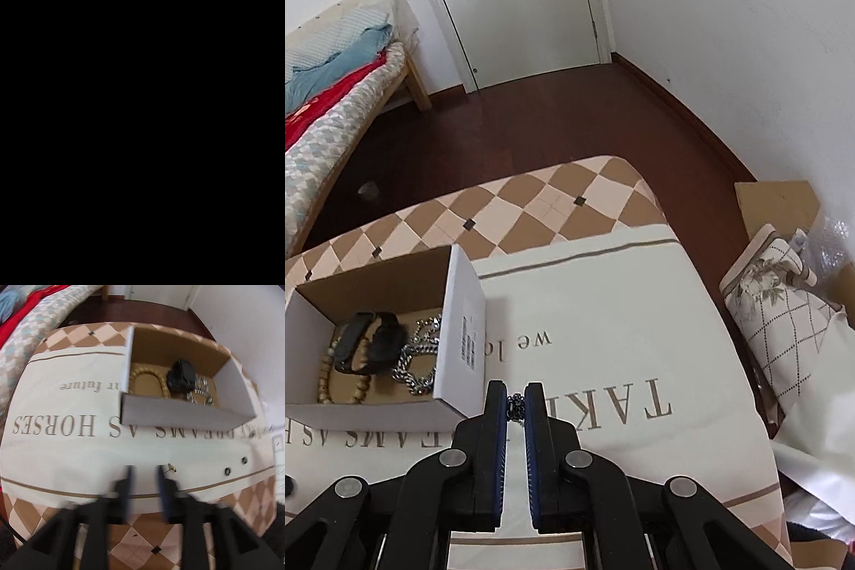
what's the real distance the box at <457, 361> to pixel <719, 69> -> Approximately 1141 mm.
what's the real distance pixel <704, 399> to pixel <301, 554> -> Approximately 238 mm.
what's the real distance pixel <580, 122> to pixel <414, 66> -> Approximately 1120 mm.
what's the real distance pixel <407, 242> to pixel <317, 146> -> Approximately 664 mm.
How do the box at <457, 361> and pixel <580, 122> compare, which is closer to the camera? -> The box at <457, 361>.
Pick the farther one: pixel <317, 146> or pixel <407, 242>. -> pixel <317, 146>
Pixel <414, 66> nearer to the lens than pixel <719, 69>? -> Nope.
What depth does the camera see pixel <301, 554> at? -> It's 31 mm away.
